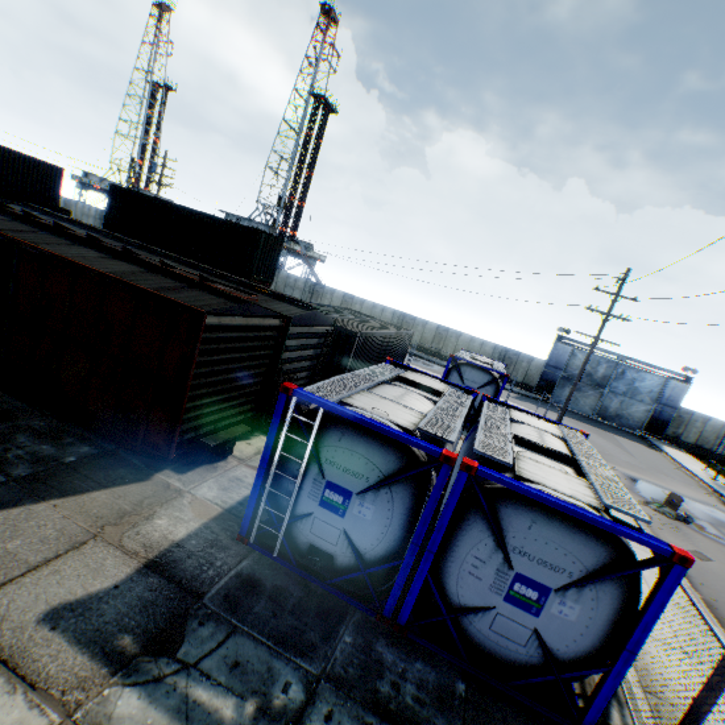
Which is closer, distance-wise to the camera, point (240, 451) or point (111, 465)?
point (111, 465)

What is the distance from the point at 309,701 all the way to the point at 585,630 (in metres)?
3.85

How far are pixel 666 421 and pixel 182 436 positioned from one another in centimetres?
4349

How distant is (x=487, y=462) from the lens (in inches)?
294

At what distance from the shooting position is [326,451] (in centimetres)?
674

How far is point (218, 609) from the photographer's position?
5.77 metres

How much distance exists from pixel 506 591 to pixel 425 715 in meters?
1.93

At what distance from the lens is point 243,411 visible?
10.8 m

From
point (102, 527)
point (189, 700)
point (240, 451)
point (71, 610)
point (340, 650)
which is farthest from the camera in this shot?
point (240, 451)

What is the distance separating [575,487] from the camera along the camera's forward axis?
6733 millimetres

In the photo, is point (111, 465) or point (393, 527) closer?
point (393, 527)

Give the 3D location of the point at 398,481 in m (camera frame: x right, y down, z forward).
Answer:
(0.55, 1.86, 6.47)

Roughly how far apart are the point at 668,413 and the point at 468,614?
136ft

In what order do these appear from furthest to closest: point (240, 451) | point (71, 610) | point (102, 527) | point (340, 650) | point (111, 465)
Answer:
1. point (240, 451)
2. point (111, 465)
3. point (102, 527)
4. point (340, 650)
5. point (71, 610)

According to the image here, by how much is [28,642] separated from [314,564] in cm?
386

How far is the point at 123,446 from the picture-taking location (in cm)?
885

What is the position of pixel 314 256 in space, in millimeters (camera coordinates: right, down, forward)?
(-7241, -15539, 63151)

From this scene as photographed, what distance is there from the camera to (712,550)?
15598 millimetres

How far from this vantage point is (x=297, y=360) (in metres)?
12.6

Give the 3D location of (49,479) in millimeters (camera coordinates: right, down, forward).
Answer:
(-5591, 2092, 7227)

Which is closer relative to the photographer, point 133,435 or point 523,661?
point 523,661

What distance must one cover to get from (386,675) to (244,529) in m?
3.23

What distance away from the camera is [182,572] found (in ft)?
20.3
